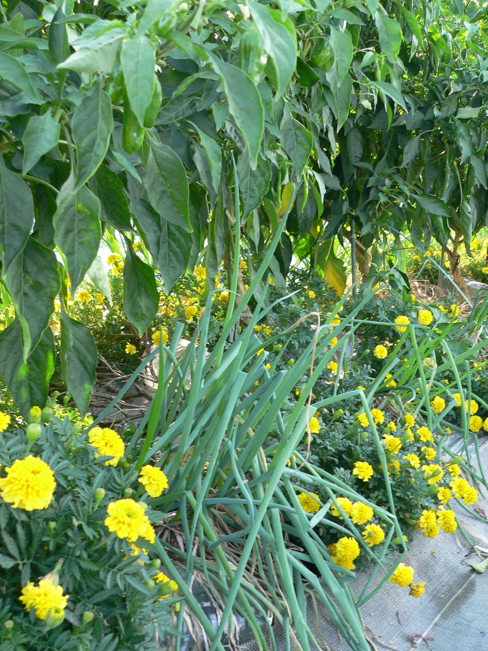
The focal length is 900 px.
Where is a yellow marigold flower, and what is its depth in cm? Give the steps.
Pixel: (129, 521)
Edges: (108, 506), (154, 538)
Size in the image = √((154 − 108)² + (538 − 506)²) = 56 px
True size ≈ 5.4 cm
Distance = focal length × true size ÷ size in the image = 900 × 5.4 ÷ 56 = 86.8 cm
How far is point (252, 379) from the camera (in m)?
1.133
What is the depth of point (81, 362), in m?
1.091
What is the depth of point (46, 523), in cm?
88.9
